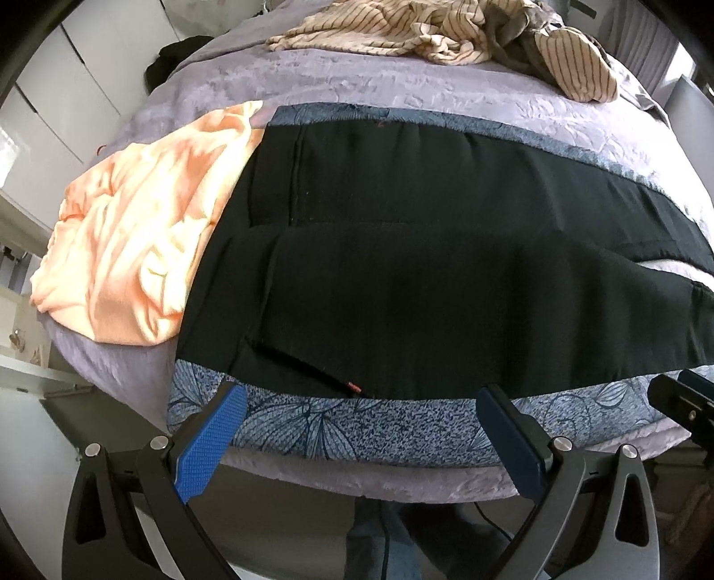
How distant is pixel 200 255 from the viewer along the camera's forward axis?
0.218 meters

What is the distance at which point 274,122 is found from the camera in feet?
0.866

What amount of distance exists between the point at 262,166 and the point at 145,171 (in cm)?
22.6

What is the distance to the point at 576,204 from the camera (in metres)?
0.217

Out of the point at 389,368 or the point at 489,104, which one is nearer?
the point at 389,368

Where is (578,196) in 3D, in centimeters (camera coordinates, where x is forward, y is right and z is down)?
(22.0, 24.8, -12.3)

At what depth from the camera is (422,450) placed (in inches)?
5.84

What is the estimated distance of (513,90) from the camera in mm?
291

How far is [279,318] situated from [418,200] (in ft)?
0.481

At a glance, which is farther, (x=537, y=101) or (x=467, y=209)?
(x=537, y=101)

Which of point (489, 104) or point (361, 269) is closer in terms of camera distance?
point (361, 269)

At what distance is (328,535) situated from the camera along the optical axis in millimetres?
655

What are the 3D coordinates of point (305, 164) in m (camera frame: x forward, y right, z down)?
(0.235, -0.051, -0.133)

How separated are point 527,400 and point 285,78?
0.539 meters

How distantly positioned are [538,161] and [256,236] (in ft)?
1.014

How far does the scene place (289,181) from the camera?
9.09 inches

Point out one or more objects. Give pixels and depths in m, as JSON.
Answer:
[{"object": "blue leaf-patterned mat", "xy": [321, 423], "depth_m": 0.156}, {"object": "lilac bedspread", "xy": [357, 80], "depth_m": 0.303}, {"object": "small red tag", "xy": [353, 387], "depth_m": 0.171}, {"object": "orange garment", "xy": [133, 249], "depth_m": 0.223}]

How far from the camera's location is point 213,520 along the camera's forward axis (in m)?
0.666
